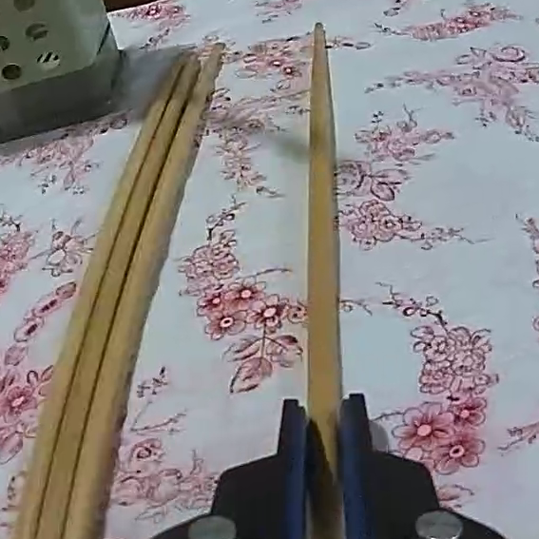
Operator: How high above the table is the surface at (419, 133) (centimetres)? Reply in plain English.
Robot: It's 0.0 cm up.
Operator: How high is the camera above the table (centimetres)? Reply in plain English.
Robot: It's 12.4 cm up.
